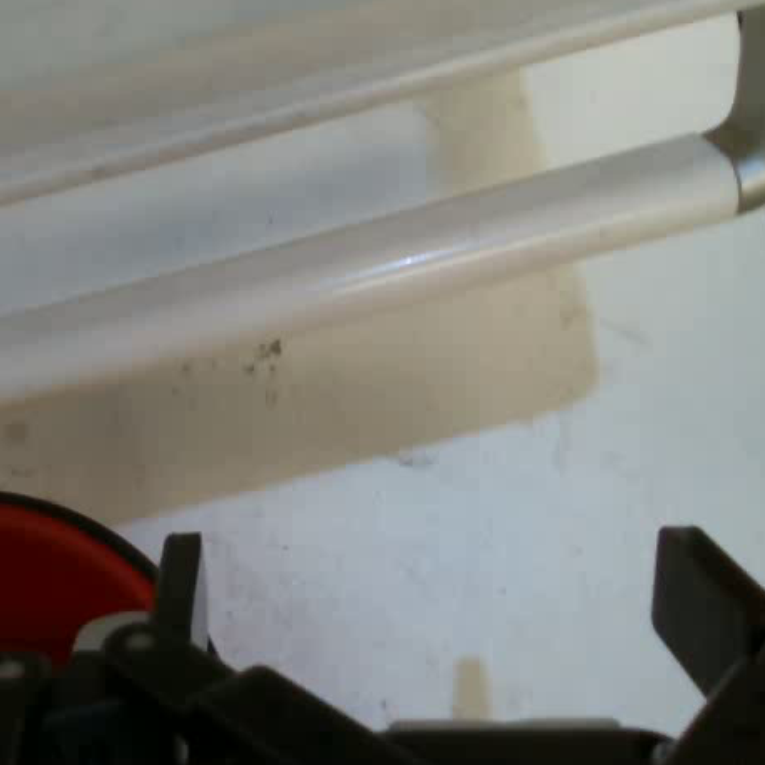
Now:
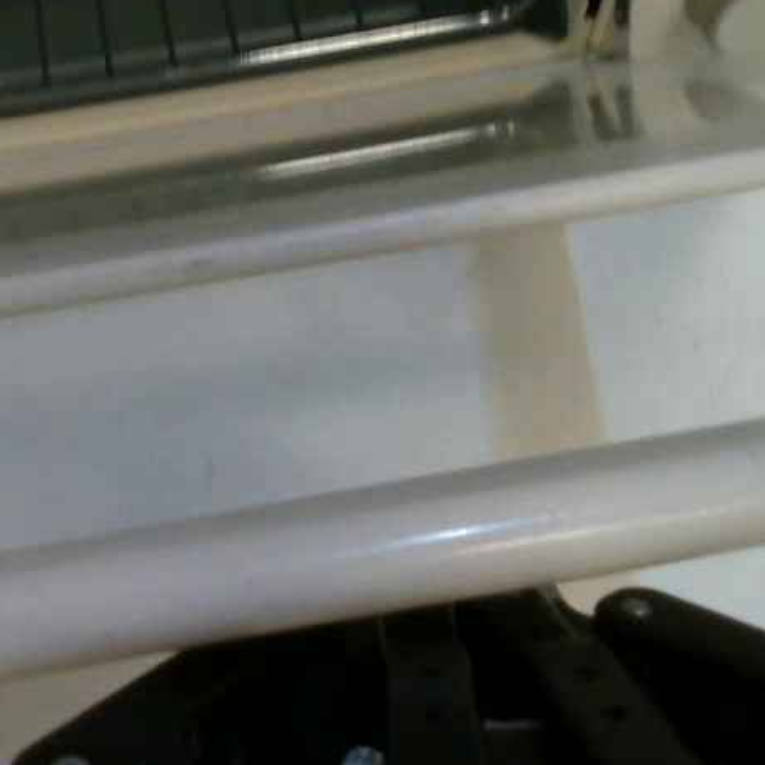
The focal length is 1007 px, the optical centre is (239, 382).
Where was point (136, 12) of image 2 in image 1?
out of view
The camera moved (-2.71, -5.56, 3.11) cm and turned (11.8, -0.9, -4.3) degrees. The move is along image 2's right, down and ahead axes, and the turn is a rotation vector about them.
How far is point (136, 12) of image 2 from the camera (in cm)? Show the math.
Same point in image 1: out of view, so can't triangulate
Depth by eye ≈ 41.0 cm
